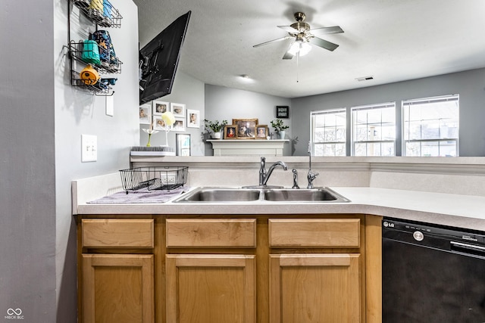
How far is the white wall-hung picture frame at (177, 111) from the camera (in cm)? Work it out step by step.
Opposite edges: (170, 110), (185, 110)
Actual size: about 29.6 cm
Size in the image = 185 - 170 = 15 px
Focal length: about 260 px
Depth = focal length * actual size / size in the image = 260 * 29.6 / 15 = 513.1 cm
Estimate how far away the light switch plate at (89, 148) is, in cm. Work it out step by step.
Opposite edges: (89, 134), (89, 162)
Actual size: about 13.0 cm
Size in the image = 162 - 134 = 28 px
Depth = focal length * actual size / size in the image = 260 * 13.0 / 28 = 120.7 cm
